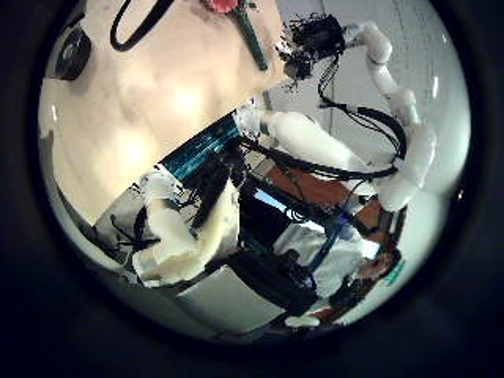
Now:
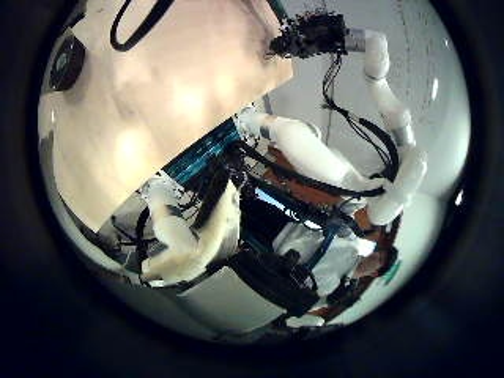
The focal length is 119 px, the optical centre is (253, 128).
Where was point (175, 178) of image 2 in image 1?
[174, 174]
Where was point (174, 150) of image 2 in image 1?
[172, 143]
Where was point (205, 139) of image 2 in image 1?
[205, 134]
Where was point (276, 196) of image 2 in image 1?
[277, 196]
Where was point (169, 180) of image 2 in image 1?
[167, 174]
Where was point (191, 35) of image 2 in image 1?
[191, 34]
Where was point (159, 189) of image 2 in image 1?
[158, 184]
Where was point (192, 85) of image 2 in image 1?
[192, 82]
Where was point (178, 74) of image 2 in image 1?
[179, 71]
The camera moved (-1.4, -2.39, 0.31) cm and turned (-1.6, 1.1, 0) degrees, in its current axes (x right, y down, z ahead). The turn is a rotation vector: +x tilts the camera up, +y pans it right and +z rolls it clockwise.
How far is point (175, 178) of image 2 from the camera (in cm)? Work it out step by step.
Match in image 1: (174, 174)
Lens distortion: too large to triangulate
Estimated depth ≈ 36.6 cm
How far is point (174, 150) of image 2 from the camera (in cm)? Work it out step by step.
Match in image 1: (172, 143)
Lens distortion: too large to triangulate
Estimated depth ≈ 30.5 cm
